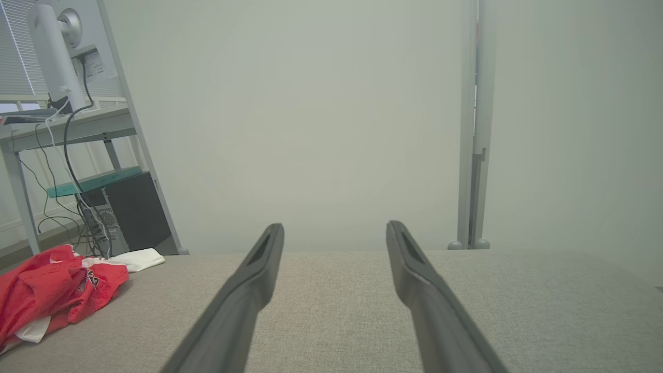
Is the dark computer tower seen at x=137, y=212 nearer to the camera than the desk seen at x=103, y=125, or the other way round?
The desk.
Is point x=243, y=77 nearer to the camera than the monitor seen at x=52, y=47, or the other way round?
Point x=243, y=77.
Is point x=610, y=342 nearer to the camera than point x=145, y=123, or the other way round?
Point x=610, y=342.
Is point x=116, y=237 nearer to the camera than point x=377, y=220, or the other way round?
Point x=377, y=220.
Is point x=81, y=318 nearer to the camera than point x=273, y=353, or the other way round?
Point x=273, y=353.
